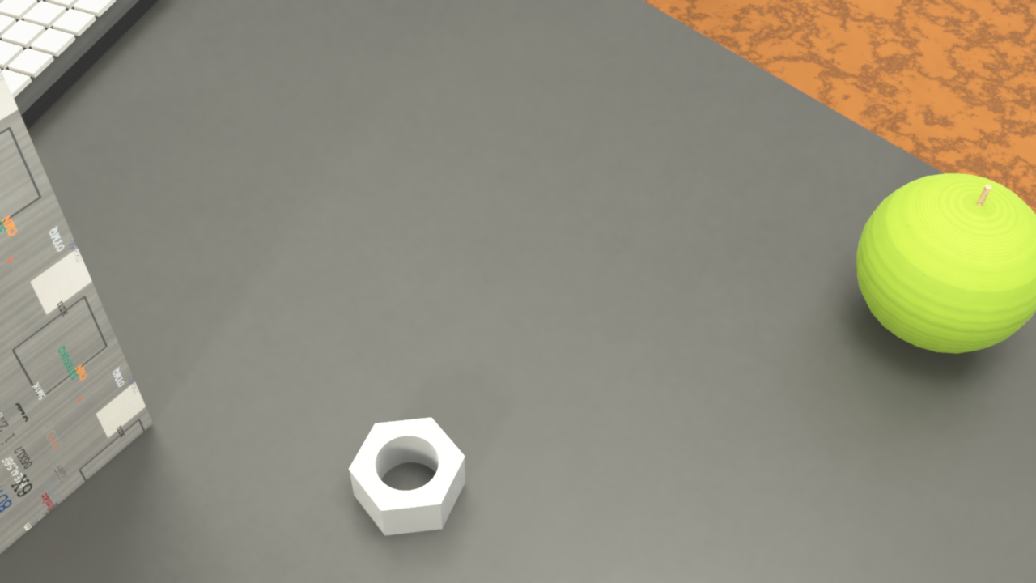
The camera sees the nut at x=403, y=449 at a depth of 17 in.
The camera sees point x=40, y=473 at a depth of 16 in.
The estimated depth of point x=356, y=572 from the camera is 16 in.
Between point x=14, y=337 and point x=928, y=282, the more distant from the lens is point x=928, y=282.
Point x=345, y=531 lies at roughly 17 in from the camera.
